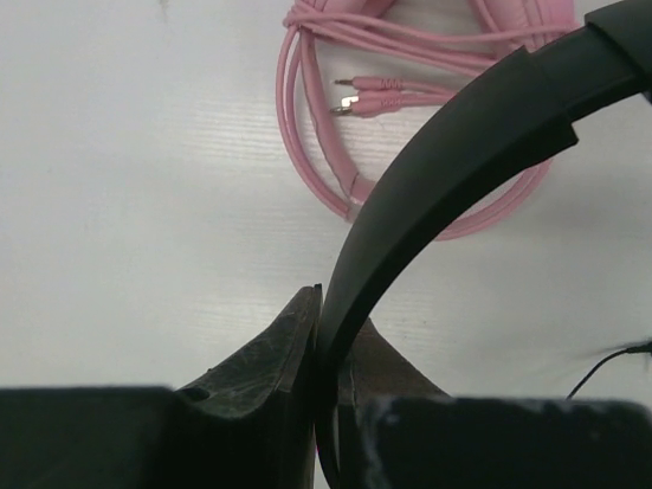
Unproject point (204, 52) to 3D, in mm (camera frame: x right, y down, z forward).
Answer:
(-86, -136, 366)

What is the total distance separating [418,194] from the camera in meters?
0.07

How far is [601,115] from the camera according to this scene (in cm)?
33.7

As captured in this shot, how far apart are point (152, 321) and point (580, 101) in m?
0.39

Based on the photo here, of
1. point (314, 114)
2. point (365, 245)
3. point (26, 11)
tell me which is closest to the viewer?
point (365, 245)

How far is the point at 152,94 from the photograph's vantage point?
1.230ft

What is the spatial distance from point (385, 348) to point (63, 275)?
37.4 cm

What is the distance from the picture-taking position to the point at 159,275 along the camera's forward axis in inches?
15.51

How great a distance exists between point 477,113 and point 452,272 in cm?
30.4

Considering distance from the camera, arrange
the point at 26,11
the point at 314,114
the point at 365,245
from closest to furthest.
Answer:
the point at 365,245 → the point at 314,114 → the point at 26,11

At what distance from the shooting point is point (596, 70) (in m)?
0.06

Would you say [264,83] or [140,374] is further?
[140,374]

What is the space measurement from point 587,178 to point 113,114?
0.34m

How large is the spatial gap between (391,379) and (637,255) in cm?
33.6

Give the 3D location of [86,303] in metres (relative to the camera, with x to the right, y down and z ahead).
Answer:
(-0.185, 0.046, 0.405)

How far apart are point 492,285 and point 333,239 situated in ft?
0.39

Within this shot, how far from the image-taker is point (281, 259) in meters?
0.38

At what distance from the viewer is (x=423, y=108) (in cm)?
35.2

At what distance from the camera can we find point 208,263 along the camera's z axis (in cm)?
38.8

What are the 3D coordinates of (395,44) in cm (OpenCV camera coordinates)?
(3.9, -11.2, 28.4)

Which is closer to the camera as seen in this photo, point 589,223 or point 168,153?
point 589,223

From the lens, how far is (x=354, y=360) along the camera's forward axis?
0.297 ft
